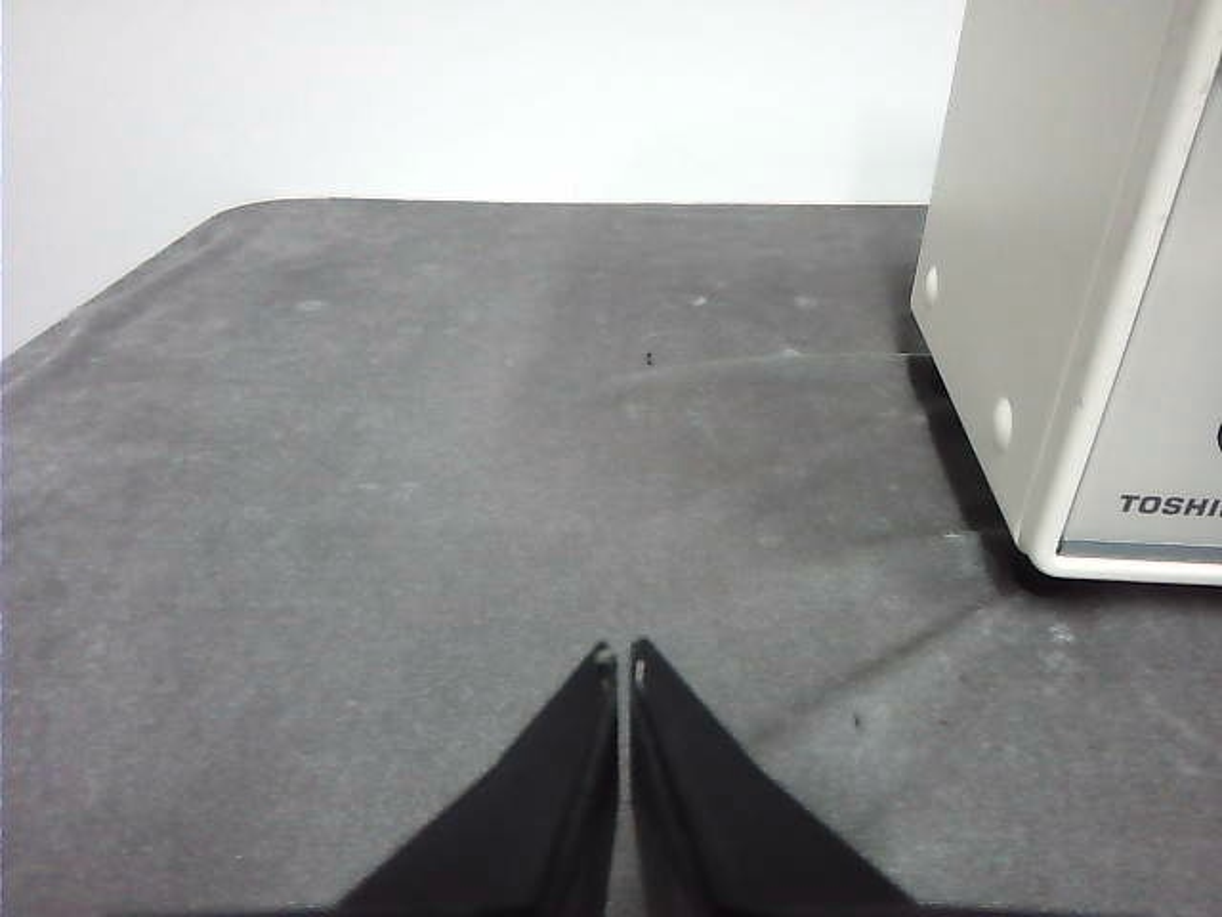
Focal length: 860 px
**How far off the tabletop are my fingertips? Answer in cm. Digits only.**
11.3

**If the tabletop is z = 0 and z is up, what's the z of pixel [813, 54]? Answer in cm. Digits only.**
10.6

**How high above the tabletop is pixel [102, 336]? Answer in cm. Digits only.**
0.0

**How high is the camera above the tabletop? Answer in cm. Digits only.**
20.6

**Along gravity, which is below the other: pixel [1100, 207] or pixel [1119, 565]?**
pixel [1119, 565]

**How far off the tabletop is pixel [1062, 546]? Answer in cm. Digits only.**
3.5

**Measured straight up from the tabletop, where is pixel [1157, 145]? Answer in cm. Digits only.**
15.4

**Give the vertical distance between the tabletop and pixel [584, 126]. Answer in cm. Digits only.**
5.9

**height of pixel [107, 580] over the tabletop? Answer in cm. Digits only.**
0.0

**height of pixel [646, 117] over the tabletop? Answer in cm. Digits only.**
6.5

